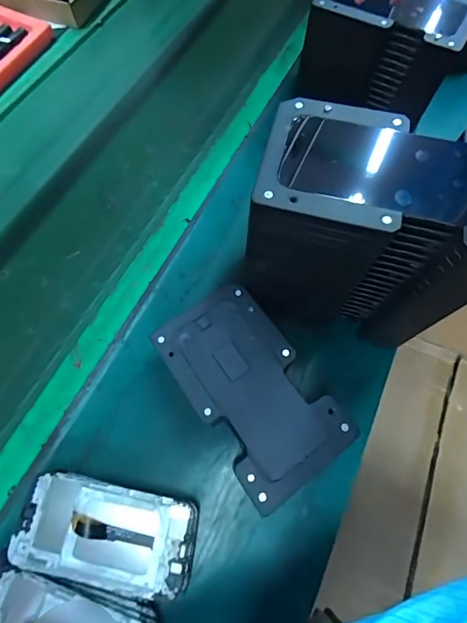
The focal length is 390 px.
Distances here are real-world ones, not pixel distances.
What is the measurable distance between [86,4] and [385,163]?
703 millimetres

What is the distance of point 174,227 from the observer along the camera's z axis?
53.1cm

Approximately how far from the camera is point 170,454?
451mm

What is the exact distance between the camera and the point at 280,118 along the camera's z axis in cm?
30.1

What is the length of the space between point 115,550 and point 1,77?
0.688 metres

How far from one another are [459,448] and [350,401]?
0.807 feet

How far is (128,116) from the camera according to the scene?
0.596m

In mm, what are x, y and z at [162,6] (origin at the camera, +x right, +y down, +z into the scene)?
(-144, -618, 689)

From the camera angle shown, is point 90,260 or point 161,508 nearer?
point 161,508

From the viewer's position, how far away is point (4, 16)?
0.599 meters

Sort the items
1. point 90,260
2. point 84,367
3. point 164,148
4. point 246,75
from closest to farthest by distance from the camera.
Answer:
point 84,367, point 90,260, point 164,148, point 246,75

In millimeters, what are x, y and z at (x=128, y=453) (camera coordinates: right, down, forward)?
(-117, 150, 446)

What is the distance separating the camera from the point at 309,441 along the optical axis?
0.378 meters

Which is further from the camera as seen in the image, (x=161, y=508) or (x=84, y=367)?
(x=84, y=367)

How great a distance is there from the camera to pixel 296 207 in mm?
272

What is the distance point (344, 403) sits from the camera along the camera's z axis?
465mm

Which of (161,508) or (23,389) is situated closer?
(161,508)

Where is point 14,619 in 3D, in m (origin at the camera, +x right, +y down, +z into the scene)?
(-0.192, 0.261, 0.371)

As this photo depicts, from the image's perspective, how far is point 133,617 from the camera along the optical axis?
378mm

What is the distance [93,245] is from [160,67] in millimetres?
372

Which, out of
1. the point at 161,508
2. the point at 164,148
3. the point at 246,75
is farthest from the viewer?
the point at 246,75

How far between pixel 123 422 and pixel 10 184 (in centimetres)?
40.2

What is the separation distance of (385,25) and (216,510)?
23.28 inches
